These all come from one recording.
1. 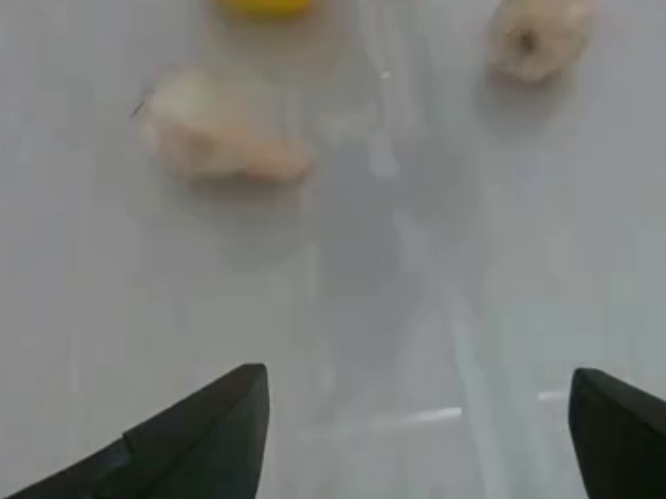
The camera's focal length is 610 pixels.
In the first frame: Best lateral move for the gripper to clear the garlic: left.
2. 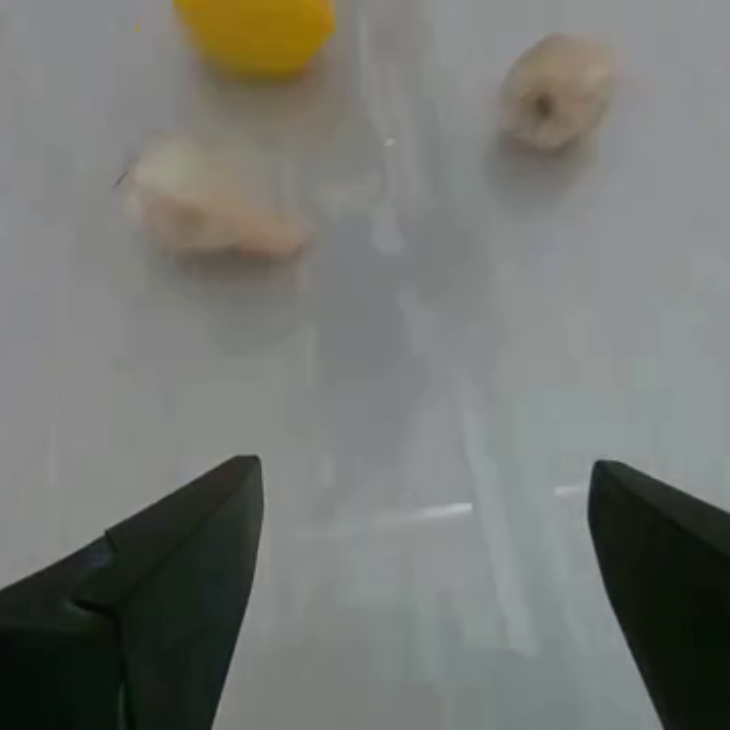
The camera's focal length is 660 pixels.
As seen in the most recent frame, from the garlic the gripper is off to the left.
